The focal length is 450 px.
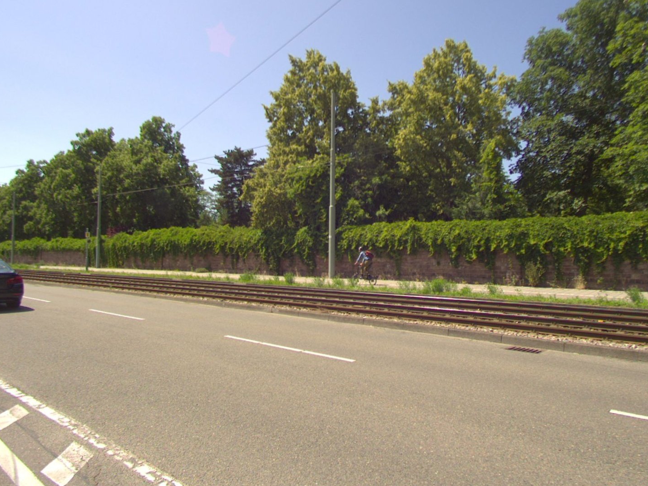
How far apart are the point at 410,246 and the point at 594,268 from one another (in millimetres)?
8107

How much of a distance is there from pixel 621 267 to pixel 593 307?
646 centimetres

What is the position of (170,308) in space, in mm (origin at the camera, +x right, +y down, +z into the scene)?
(-4056, 1673, 11964)

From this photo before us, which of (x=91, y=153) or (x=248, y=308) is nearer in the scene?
(x=248, y=308)

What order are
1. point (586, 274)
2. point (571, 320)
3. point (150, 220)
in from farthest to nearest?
1. point (150, 220)
2. point (586, 274)
3. point (571, 320)

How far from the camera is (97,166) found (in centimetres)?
4889

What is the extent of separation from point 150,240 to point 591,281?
109ft

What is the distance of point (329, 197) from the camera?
26128 mm

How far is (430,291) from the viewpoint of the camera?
54.7 ft

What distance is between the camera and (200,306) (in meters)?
12.7

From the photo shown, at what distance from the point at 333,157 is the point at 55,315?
18.3 m

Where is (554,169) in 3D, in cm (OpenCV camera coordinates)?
(1359, -423, 2674)

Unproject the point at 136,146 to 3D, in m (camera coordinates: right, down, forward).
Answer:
(-20.24, -10.14, 48.84)

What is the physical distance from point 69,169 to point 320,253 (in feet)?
170

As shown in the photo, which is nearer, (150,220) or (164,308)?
(164,308)

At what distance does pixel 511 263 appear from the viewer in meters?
19.9

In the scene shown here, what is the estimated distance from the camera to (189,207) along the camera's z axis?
52937 millimetres

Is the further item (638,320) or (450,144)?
(450,144)

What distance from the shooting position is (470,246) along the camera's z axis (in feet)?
68.6

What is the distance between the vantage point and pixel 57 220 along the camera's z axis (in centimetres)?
6116

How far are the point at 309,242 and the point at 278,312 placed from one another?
16.1 metres

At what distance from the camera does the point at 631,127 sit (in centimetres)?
2041

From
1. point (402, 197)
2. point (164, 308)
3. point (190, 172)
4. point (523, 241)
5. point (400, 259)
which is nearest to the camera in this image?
point (164, 308)
